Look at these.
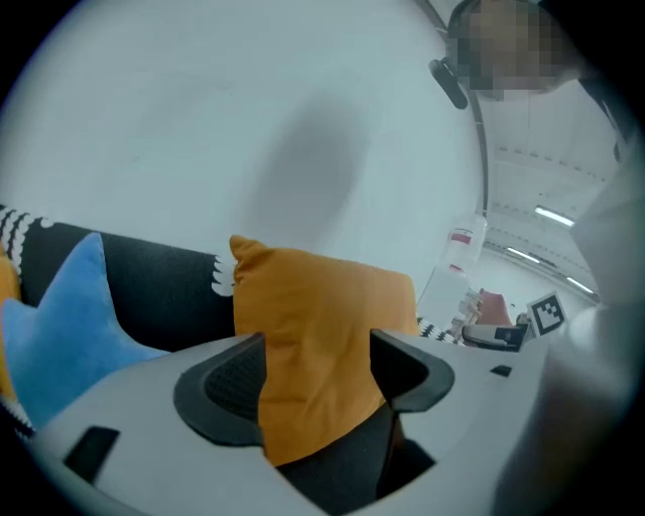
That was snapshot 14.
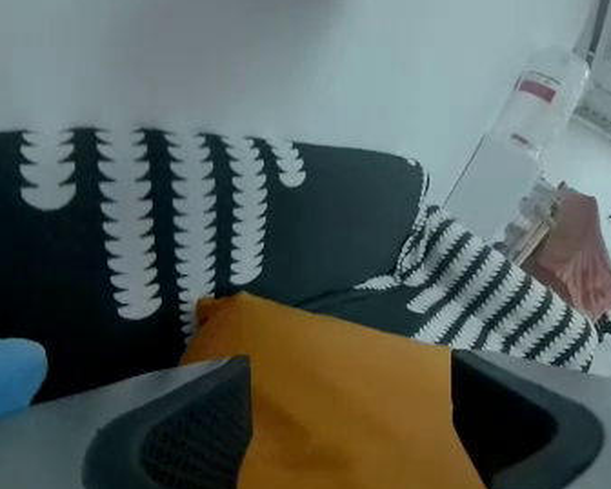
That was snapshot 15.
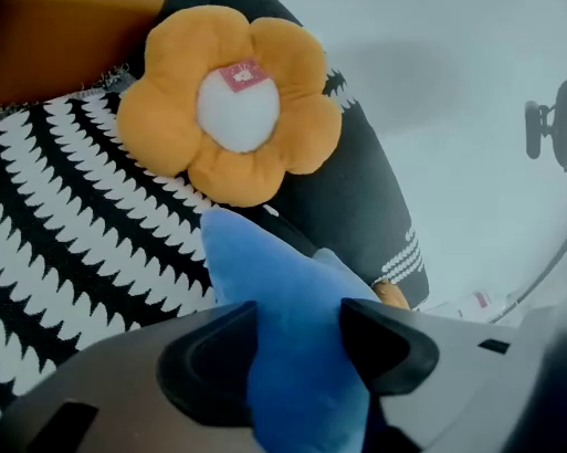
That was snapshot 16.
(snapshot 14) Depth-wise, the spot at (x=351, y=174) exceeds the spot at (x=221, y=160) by 0.129m.
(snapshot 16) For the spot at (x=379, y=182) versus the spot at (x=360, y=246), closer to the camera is the spot at (x=379, y=182).
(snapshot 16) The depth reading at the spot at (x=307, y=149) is 0.222m.
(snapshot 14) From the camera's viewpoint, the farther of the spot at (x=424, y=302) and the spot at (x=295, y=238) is the spot at (x=424, y=302).
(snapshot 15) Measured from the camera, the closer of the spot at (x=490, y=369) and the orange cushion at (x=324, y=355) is the spot at (x=490, y=369).
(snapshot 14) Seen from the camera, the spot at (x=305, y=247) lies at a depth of 0.340m.
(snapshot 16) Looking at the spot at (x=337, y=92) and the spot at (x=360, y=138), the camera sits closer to the spot at (x=337, y=92).
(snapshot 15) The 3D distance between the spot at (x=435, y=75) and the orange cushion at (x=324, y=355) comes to 0.562m.
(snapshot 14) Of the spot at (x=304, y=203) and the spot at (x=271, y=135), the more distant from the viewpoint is the spot at (x=304, y=203).
